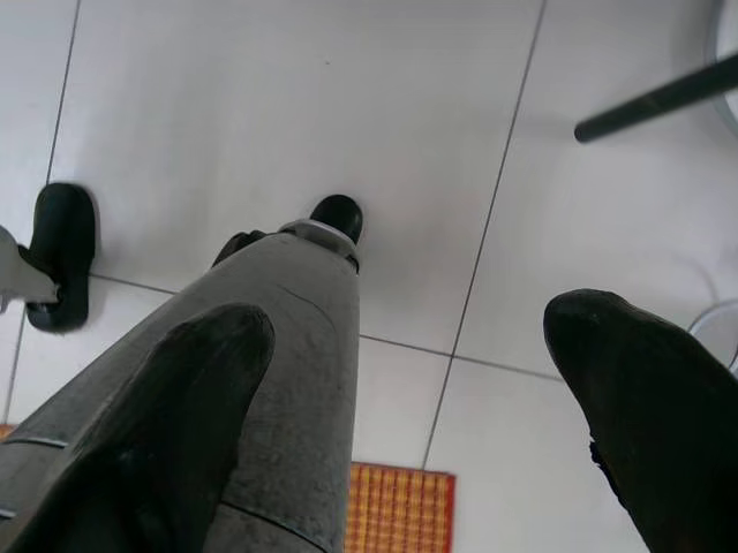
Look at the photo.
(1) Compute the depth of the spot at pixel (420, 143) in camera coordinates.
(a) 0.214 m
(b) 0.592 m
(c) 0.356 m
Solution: b
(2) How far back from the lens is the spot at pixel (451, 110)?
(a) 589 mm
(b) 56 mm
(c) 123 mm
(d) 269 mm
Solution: a
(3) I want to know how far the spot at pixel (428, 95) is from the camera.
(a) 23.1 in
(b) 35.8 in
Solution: a
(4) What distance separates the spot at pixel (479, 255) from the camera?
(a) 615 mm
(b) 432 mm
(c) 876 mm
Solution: a
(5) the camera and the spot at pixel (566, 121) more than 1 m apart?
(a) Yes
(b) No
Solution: b
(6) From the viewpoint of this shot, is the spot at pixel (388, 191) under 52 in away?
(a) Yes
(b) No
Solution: a
